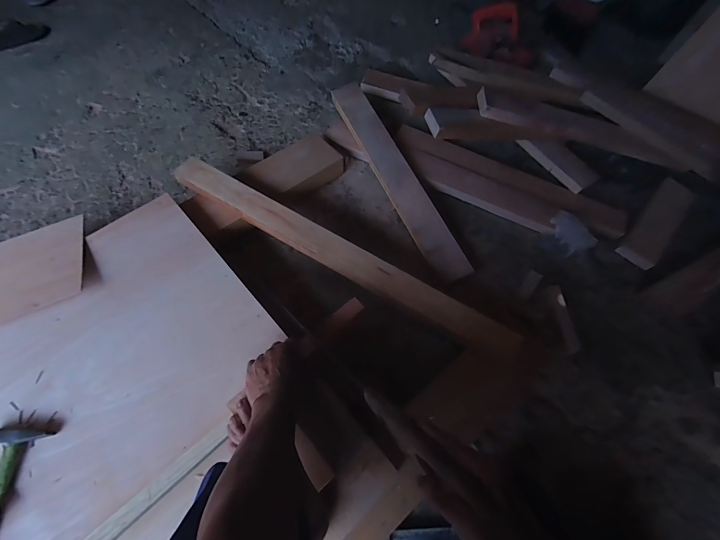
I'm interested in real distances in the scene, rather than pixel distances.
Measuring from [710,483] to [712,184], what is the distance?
28.42 inches

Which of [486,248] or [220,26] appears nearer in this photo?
[486,248]

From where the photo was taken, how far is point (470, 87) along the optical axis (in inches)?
39.56

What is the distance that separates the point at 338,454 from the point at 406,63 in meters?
1.17

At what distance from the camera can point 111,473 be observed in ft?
1.67

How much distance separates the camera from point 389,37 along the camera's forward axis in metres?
1.17

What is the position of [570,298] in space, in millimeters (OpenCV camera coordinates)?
(479, 65, 745)

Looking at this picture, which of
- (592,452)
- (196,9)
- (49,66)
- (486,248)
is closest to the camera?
(592,452)

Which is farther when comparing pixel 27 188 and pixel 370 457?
pixel 27 188

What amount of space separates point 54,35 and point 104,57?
238 millimetres

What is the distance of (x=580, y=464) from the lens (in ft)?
2.02

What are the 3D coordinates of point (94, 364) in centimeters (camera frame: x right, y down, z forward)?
(-46.2, 16.4, 57.1)

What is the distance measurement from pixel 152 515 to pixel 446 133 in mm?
1111

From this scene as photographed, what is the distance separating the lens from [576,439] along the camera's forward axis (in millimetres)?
638

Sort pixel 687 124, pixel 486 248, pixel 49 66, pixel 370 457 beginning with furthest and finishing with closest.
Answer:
1. pixel 49 66
2. pixel 687 124
3. pixel 486 248
4. pixel 370 457

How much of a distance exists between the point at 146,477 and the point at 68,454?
130 mm

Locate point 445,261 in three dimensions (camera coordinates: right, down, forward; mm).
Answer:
(199, -19, 760)

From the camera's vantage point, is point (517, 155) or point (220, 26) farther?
point (220, 26)

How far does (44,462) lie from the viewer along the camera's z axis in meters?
0.51

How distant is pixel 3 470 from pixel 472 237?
96.4 cm

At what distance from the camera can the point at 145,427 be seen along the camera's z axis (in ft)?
1.77

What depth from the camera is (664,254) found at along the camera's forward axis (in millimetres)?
795

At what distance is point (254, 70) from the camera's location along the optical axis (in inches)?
41.95
